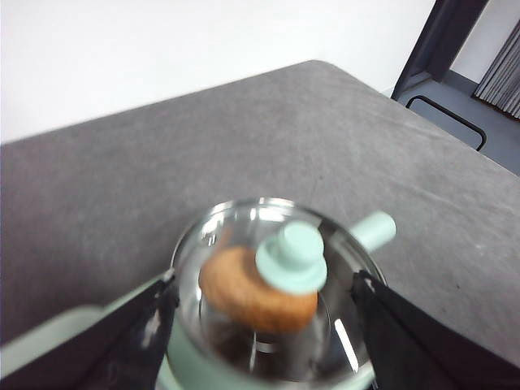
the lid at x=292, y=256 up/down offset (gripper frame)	down: 0.04 metres
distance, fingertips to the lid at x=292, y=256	0.11 metres
